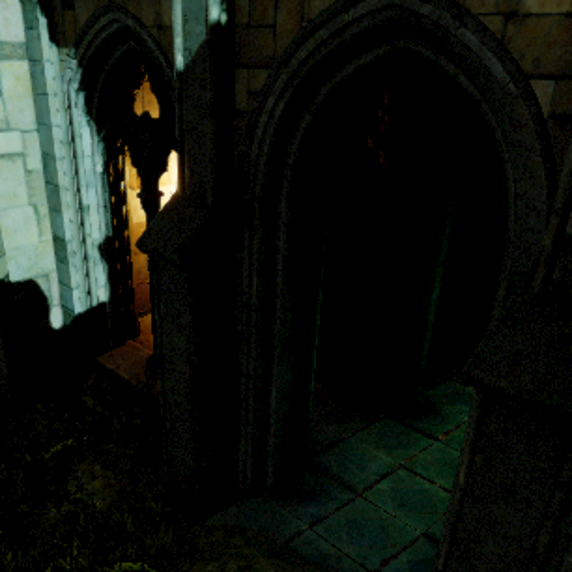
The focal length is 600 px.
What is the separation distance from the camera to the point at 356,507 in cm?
631

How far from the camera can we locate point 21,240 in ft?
24.7

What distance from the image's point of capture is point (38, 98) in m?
7.21

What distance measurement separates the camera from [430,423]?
26.1ft

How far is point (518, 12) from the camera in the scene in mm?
3541

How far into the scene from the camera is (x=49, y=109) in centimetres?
709

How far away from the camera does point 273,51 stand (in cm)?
476

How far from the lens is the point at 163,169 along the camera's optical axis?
6620 millimetres

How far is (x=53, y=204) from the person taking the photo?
7.60 meters

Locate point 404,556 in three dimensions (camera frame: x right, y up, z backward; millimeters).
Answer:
(1157, -2696, -5689)
